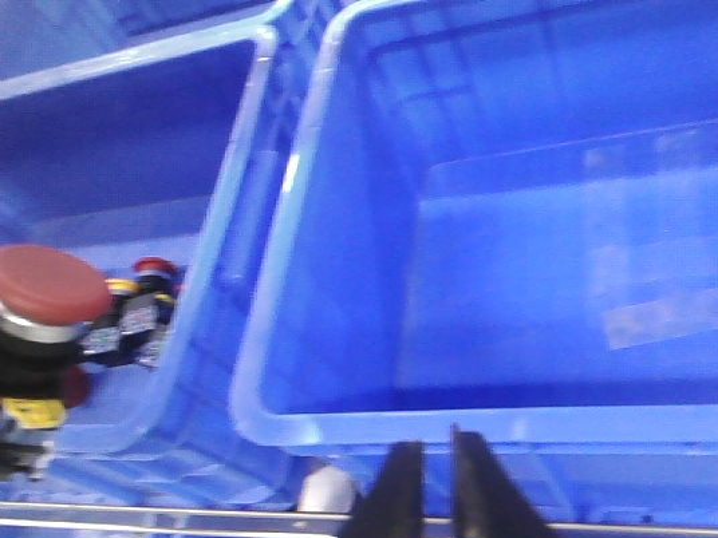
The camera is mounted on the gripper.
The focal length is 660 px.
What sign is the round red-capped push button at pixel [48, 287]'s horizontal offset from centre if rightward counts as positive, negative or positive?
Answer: Negative
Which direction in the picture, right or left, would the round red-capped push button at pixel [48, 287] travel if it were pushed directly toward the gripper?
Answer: Right
